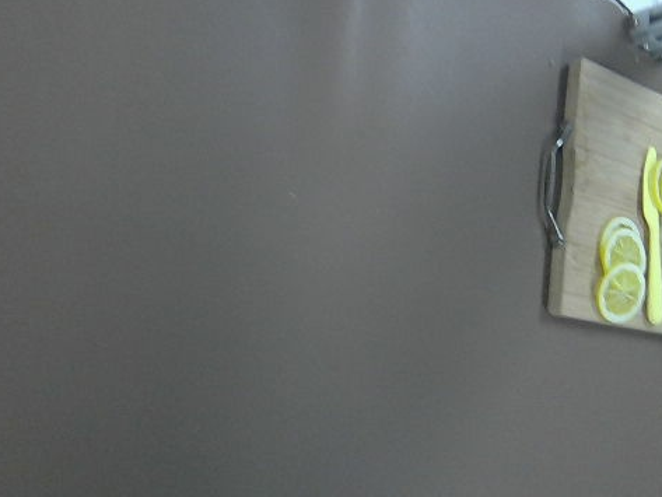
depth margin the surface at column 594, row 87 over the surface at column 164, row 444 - 188 millimetres
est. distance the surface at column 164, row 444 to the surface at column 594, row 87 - 492 millimetres
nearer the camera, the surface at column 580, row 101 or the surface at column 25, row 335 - The surface at column 25, row 335
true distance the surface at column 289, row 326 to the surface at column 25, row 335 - 166 millimetres
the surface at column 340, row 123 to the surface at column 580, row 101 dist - 253 millimetres
